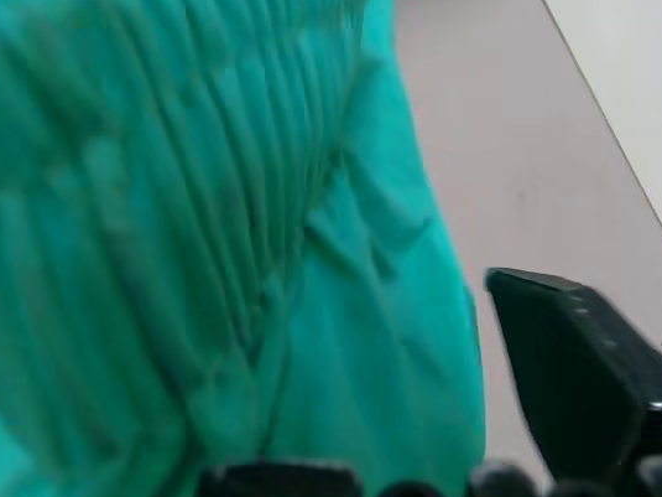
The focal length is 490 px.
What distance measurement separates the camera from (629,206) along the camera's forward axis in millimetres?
264

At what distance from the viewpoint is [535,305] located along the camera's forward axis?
0.08 meters

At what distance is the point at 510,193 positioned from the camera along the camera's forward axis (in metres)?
0.24

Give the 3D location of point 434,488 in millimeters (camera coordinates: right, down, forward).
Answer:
(12, 28, 56)

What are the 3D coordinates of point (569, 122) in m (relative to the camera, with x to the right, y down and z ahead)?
(0.128, -0.068, 0.259)

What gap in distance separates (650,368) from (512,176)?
191mm

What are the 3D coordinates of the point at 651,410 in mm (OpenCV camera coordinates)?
(40, 20, 60)

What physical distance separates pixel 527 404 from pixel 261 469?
0.170 ft

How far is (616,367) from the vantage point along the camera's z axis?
64 millimetres

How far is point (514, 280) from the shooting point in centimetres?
8.9

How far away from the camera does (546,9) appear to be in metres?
0.27

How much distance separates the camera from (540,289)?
8.1 centimetres

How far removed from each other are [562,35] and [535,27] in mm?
19

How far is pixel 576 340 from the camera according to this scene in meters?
0.07

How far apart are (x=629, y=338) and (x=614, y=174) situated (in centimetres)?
23.2

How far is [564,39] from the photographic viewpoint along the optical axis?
26.7cm
